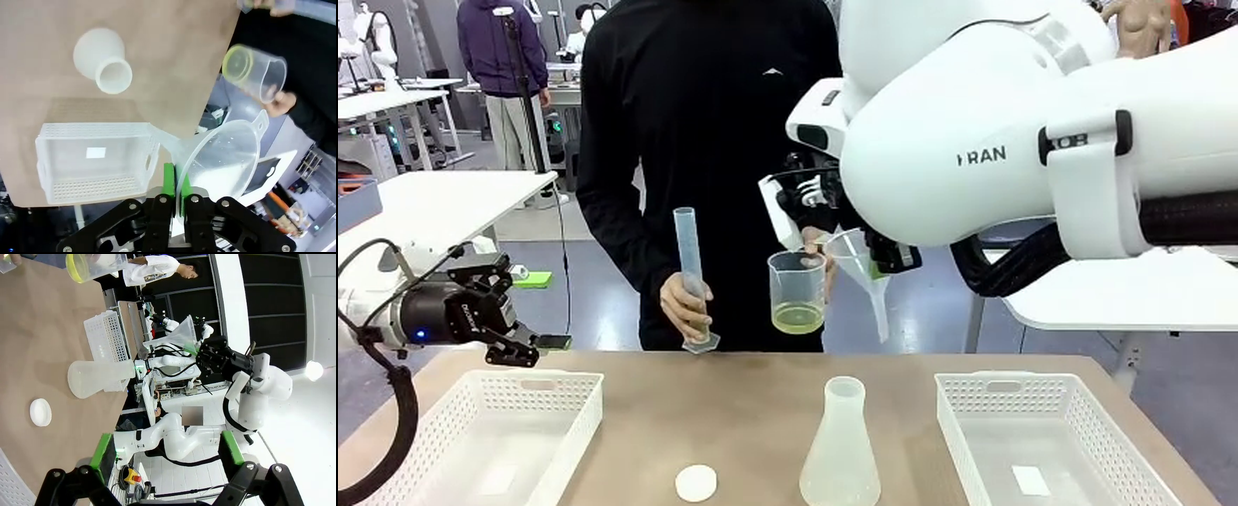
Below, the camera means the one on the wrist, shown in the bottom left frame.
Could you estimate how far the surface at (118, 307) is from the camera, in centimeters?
161.2 centimeters

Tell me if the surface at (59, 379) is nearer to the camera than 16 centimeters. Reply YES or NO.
NO

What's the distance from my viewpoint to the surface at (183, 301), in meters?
4.244 meters

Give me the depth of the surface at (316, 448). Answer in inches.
98.4 inches

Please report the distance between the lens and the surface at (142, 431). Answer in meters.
0.920 meters

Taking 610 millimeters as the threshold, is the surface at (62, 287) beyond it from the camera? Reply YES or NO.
NO

